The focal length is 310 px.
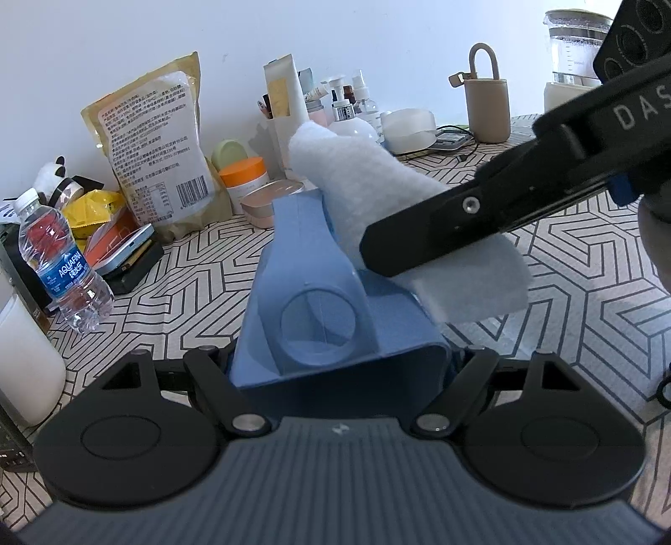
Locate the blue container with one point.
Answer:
(323,310)

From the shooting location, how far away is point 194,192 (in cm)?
34.0

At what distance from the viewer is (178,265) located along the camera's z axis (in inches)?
12.07

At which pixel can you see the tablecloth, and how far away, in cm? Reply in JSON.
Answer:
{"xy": [587, 294], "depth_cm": 15.4}

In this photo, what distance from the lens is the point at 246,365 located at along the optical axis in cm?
8.9

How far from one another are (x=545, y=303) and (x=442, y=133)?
370 millimetres

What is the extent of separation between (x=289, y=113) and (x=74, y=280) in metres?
0.286

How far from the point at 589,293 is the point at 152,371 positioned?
0.752 ft

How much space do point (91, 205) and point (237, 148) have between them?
0.223 metres

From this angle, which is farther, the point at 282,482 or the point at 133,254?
the point at 133,254

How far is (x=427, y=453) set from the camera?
50mm

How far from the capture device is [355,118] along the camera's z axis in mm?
349

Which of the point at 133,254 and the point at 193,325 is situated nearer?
the point at 193,325

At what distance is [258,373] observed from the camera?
0.086 m

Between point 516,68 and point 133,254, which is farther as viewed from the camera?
point 516,68

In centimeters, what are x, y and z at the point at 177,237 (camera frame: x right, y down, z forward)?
(-20.3, -3.2, 36.0)

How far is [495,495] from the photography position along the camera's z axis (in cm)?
3.7

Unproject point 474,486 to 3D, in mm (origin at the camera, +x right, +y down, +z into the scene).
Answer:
(24, 38, 40)

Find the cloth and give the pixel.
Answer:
(378, 193)

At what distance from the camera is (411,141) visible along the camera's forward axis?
40.5 cm
